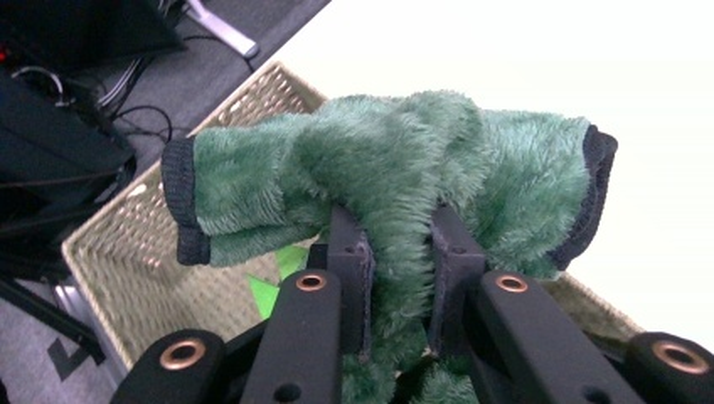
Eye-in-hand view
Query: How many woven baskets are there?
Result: One
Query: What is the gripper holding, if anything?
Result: A fuzzy green cloth
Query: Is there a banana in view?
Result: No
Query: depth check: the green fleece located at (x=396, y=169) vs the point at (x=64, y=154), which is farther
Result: The point at (x=64, y=154)
